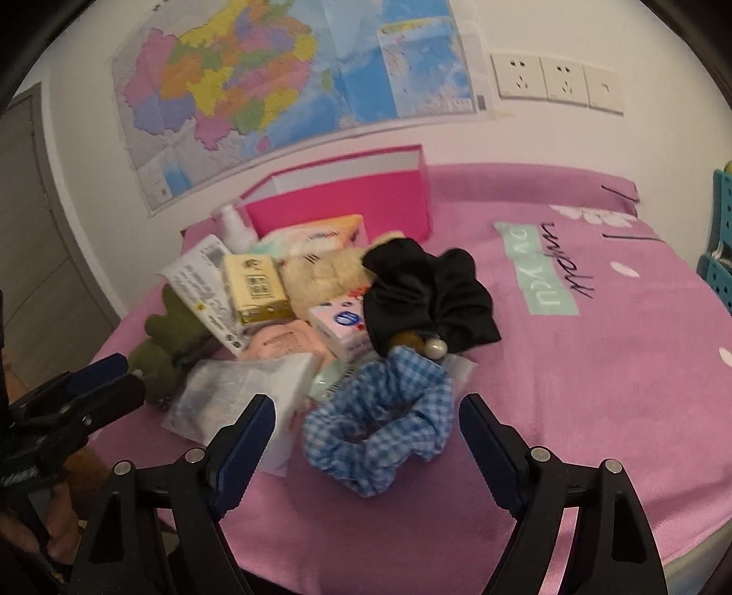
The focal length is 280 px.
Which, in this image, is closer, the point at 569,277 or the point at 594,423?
the point at 594,423

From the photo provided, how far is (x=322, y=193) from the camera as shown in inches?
11.95

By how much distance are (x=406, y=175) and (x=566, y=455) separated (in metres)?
0.289

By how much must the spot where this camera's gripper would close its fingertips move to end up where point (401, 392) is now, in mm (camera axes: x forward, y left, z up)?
(17, -17, -1)

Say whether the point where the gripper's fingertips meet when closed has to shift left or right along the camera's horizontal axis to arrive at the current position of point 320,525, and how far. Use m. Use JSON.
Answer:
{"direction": "left", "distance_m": 0.026}

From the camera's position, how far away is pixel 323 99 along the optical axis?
0.380m

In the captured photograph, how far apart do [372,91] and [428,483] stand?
1.726ft

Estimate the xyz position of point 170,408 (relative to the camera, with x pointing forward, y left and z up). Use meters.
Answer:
(0.202, 0.180, -0.078)

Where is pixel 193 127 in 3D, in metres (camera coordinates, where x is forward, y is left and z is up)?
(0.441, 0.404, 0.451)

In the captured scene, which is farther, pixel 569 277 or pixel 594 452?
pixel 569 277

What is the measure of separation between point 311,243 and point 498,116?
0.382 m

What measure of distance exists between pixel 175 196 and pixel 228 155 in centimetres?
24.2

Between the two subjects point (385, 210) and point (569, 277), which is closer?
point (569, 277)

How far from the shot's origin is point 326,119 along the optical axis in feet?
1.336

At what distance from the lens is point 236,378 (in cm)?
18.9

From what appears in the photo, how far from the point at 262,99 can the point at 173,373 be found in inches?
20.02

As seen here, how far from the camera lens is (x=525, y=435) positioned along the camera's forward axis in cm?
13.2

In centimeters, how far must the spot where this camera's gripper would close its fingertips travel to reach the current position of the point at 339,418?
2.5

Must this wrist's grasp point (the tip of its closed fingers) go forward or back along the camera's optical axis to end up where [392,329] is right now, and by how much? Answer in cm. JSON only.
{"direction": "forward", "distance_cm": 4.1}

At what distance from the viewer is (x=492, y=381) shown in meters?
0.166

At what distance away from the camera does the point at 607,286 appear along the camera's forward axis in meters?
0.197

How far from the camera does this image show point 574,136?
30.4cm

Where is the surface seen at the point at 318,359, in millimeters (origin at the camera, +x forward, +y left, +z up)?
(209, 37, -28)

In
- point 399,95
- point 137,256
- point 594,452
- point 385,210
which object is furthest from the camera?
point 137,256

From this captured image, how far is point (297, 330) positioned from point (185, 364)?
0.390ft

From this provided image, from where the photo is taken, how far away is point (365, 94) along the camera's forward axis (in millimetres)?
364

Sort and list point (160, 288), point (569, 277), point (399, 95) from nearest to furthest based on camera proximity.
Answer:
1. point (569, 277)
2. point (399, 95)
3. point (160, 288)
